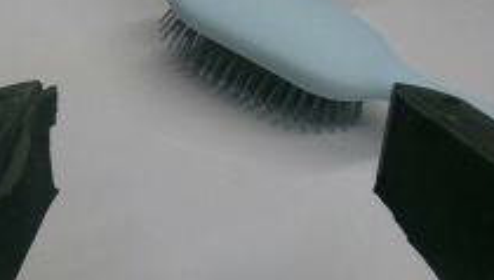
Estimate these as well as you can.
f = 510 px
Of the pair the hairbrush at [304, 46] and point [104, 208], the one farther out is the hairbrush at [304, 46].
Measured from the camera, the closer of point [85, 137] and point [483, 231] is point [483, 231].
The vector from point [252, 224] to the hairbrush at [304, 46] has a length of 85 millimetres.
